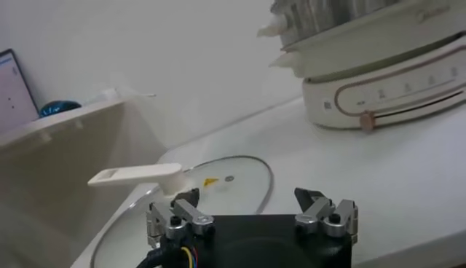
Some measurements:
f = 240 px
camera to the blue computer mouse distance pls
roughly 20.9 inches
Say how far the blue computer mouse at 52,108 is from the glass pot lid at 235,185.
roughly 18.6 inches
